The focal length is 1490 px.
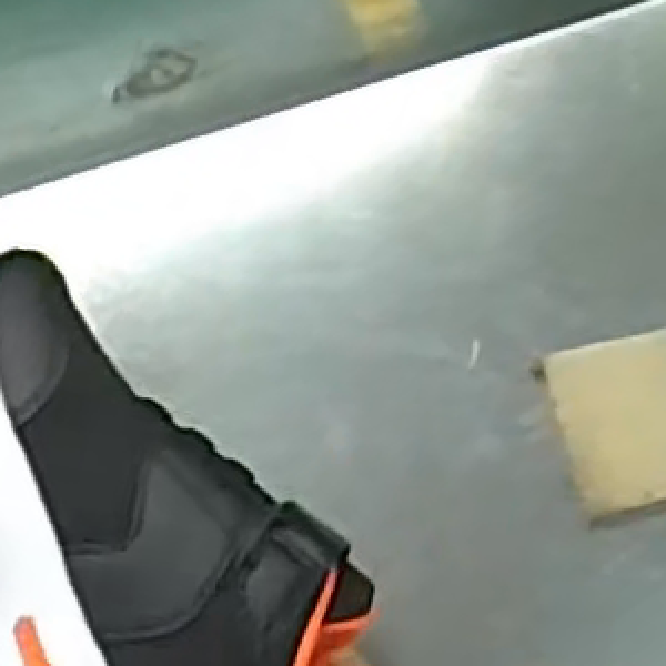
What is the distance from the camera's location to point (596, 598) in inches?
18.58

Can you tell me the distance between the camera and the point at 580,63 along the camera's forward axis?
51.2 cm

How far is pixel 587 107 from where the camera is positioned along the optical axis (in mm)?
507

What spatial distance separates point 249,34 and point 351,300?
0.11 metres

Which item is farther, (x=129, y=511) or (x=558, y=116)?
(x=558, y=116)

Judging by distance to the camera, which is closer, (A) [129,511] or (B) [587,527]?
(A) [129,511]

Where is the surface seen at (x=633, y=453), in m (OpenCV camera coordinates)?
(0.095, 0.039, 0.475)

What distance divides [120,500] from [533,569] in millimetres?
151

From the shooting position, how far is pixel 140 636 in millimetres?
375

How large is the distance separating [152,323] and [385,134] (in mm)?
102

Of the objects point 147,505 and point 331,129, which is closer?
point 147,505

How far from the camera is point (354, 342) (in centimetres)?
48.8

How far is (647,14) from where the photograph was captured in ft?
1.70

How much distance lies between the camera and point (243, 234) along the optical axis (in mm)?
499

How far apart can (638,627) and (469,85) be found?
0.19 metres

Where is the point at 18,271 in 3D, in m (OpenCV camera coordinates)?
(-0.087, -0.017, 0.412)

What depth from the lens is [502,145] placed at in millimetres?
503

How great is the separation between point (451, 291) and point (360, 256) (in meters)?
0.03

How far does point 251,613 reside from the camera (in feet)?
1.21

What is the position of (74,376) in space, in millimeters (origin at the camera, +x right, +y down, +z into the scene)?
(-69, 12, 397)

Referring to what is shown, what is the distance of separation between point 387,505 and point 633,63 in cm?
17.2
